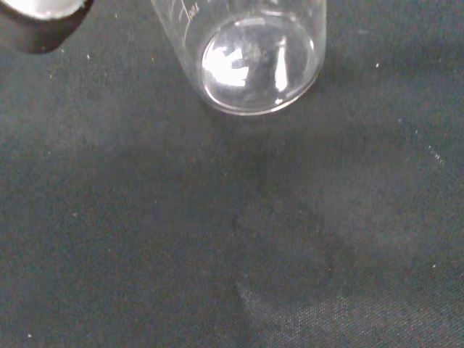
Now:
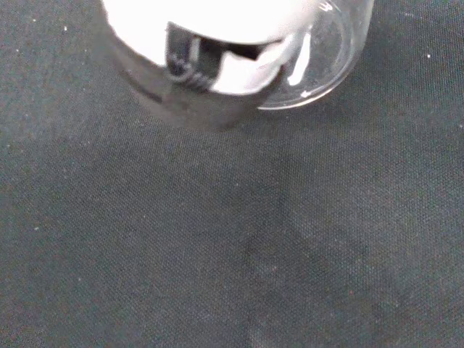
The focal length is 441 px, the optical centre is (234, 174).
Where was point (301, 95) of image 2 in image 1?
[275, 102]
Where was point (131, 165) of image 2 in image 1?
[145, 163]
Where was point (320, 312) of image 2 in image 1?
[288, 266]
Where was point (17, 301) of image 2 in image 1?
[64, 268]
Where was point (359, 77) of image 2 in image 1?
[321, 85]
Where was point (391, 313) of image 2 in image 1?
[341, 264]
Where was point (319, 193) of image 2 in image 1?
[288, 177]
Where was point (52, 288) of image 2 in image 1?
[89, 257]
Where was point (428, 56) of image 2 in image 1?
[377, 65]
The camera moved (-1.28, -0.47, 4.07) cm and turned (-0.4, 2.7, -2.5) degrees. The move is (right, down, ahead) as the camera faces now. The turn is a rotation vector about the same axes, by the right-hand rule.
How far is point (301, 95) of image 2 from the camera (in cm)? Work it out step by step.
Same point in image 1: (275, 102)
Lens distortion: small
With the camera's turn undone = (275, 102) rotated by (0.4, -2.7, 2.5) degrees = (257, 100)
Parallax in x = 257 − 301 = -44 px
Pixels from centre = 257 − 234 = 23 px
Depth = (focal length × move right − pixels from centre × move ahead) ÷ parallax = (441 × (-1.28) − 23 × 4.07) ÷ (-44) = (-564.48 − 93.61) ÷ (-44) = -658.09 ÷ (-44) = 15.0 cm
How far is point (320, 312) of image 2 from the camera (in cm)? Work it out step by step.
Same point in image 1: (288, 266)
Lens distortion: small
With the camera's turn undone = (288, 266) rotated by (0.4, -2.7, 2.5) degrees = (263, 264)
Parallax in x = 263 − 320 = -57 px
Pixels from centre = 263 − 234 = 29 px
Depth = (focal length × move right − pixels from centre × move ahead) ÷ parallax = (441 × (-1.28) − 29 × 4.07) ÷ (-57) = (-564.48 − 118.03) ÷ (-57) = -682.51 ÷ (-57) = 12.0 cm
